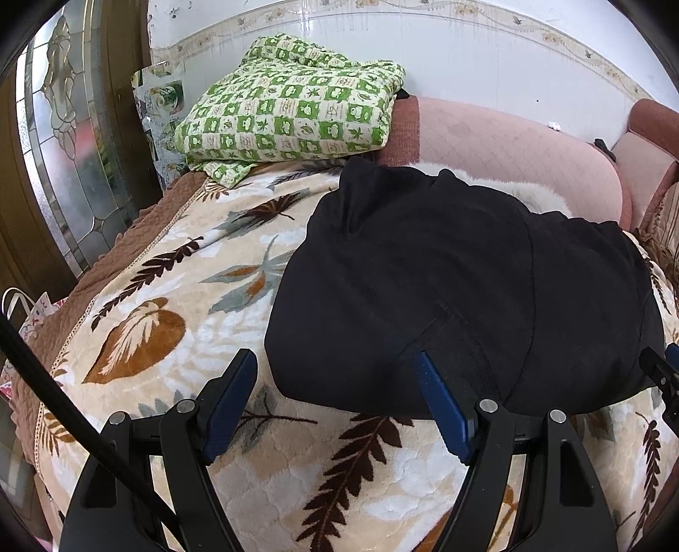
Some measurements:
more remote of point x=213, y=395 and point x=475, y=152 = Point x=475, y=152
point x=202, y=84 range from camera = 61.7 cm
camera range to point x=192, y=184 = 52.5 cm
point x=212, y=436–point x=458, y=443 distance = 7.7 cm
point x=458, y=443 depth (from camera) = 6.4 cm
